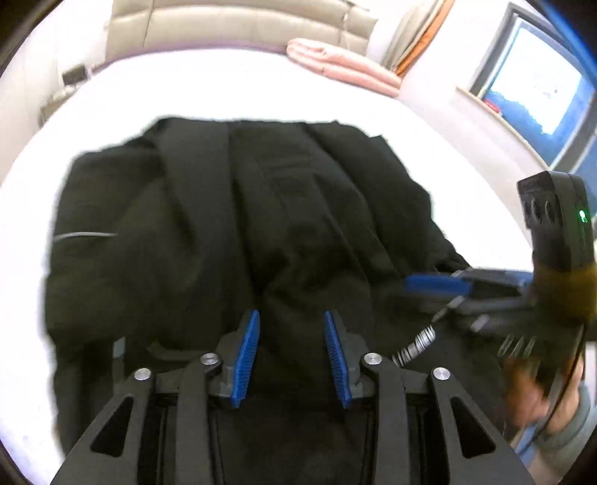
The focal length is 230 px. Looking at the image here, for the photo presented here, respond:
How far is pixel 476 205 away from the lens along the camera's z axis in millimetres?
567

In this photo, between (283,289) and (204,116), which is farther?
(204,116)

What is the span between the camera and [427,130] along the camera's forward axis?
0.900 meters

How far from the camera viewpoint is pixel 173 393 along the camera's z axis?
0.198ft

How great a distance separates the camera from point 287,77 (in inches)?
28.52

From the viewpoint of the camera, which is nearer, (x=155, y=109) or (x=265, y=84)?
(x=155, y=109)

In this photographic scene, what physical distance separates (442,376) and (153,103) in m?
0.667

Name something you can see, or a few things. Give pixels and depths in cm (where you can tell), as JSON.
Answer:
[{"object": "beige padded headboard", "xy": [238, 26]}, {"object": "folded pink blanket", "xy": [346, 67], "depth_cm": 89.8}, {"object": "large black garment", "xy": [231, 231]}, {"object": "window", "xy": [537, 86]}, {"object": "white bed", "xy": [231, 89], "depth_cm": 52.1}]

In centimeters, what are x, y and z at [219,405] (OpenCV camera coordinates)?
(-2.6, 5.2, 6.4)

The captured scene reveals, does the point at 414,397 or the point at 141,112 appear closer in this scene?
the point at 414,397

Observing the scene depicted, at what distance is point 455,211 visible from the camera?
1.548 ft

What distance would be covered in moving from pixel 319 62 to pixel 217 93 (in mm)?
772

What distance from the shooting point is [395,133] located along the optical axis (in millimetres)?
649

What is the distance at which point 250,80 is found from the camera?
605 mm

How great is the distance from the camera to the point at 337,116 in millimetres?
573

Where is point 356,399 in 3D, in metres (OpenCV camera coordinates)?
(0.020, 0.047, 0.062)

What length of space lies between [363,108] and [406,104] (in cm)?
142.2

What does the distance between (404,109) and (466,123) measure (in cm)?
72.4
